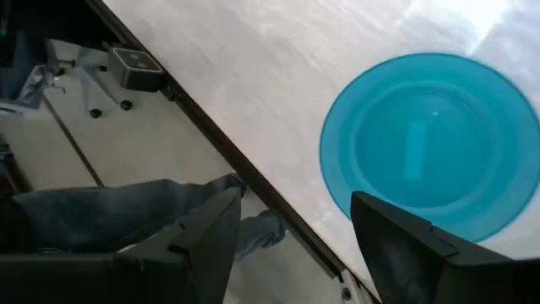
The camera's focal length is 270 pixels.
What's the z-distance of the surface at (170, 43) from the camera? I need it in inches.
Maybe 13.9 in.
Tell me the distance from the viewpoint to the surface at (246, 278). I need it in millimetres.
1250 mm.
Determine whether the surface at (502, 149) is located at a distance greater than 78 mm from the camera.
Yep
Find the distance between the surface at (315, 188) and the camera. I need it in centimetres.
The surface at (315, 188) sits about 26.7 cm away.
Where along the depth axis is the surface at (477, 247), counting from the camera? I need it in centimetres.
6.2 cm from the camera.
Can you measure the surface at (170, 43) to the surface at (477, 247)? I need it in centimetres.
Straight line: 38.0 cm.
